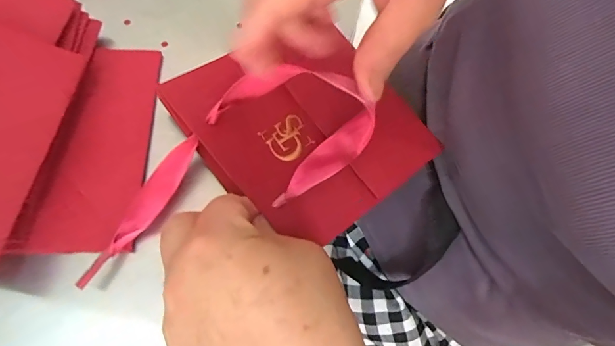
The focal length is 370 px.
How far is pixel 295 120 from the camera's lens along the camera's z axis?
249 mm

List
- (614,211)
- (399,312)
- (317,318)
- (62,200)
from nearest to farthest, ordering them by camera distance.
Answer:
(317,318), (614,211), (62,200), (399,312)

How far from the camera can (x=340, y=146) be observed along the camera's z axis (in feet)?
0.739

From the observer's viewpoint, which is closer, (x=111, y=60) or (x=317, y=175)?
(x=317, y=175)

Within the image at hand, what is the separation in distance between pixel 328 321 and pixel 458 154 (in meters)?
0.142

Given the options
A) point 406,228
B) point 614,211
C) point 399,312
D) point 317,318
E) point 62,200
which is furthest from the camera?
point 399,312

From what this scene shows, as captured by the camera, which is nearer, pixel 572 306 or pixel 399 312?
pixel 572 306

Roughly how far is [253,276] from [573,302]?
195 mm

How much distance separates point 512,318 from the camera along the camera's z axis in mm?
276

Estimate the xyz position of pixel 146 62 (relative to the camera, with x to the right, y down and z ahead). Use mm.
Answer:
(-114, -78, 262)

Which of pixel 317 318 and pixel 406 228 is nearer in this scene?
pixel 317 318

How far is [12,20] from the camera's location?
222 mm

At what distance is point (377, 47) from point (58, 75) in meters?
0.186

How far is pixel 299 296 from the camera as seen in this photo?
0.140 metres

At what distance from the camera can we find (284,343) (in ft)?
0.431

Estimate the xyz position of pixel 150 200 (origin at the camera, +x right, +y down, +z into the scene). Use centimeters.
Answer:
(-9.3, 1.6, 22.0)

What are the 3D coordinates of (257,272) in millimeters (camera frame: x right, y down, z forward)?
(-19, 39, 144)

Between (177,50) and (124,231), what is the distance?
0.136m

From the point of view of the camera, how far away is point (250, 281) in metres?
0.142

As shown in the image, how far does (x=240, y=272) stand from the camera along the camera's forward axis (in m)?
0.143

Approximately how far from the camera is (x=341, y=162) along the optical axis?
225 millimetres

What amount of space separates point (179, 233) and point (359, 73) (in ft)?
0.387

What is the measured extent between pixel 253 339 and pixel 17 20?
235 millimetres
